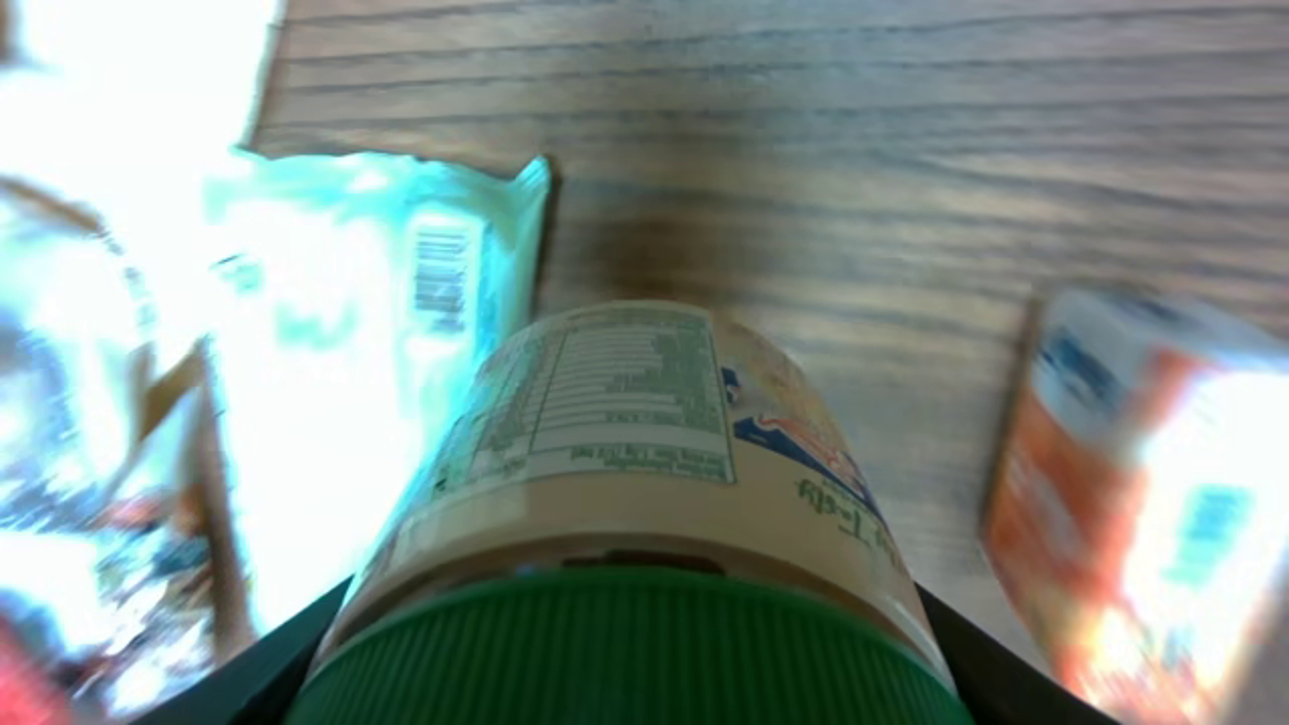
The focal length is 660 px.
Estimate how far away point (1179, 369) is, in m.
0.107
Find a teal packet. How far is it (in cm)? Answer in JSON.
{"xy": [373, 252], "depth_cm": 14.3}
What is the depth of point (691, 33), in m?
0.139
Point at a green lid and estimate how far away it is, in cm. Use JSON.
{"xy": [585, 645], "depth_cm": 4.9}
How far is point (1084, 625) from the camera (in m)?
0.125
